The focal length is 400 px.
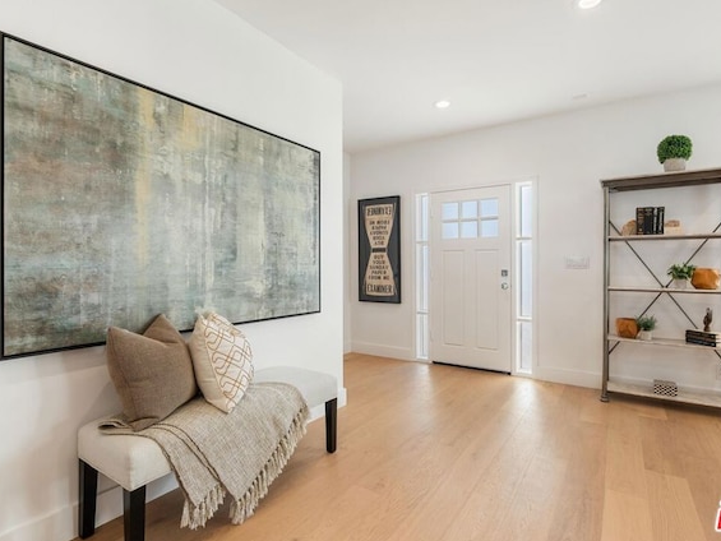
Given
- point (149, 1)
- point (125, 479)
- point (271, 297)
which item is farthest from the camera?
point (271, 297)

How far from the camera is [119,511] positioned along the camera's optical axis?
1846mm

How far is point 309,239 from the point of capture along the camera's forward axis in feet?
9.55

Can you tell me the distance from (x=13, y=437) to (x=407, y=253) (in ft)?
12.7

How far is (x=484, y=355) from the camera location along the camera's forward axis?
429 cm

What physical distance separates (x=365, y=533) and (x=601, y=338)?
2975mm

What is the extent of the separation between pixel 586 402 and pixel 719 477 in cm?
119

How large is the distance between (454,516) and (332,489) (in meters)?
0.62

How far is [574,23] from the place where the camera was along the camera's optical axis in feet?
7.87

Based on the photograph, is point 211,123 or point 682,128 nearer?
point 211,123

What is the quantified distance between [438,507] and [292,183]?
2098mm

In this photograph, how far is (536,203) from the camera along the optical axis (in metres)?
3.94

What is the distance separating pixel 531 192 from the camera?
402 centimetres

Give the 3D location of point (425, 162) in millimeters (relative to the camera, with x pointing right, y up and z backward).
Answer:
(764, 1261, -4651)

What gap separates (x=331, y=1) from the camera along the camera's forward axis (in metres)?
2.25

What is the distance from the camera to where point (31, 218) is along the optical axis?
5.03ft

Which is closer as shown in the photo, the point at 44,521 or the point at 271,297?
the point at 44,521

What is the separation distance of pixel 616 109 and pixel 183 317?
3927 mm

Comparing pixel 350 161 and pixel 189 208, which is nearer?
pixel 189 208

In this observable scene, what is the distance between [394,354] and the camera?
4904 millimetres

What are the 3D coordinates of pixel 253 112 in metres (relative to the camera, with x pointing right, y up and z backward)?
(-0.67, 0.98, -2.50)

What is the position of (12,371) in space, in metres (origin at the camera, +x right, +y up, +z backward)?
(-1.31, -0.38, -1.54)

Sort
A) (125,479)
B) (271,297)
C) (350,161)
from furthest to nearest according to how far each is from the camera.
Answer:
1. (350,161)
2. (271,297)
3. (125,479)
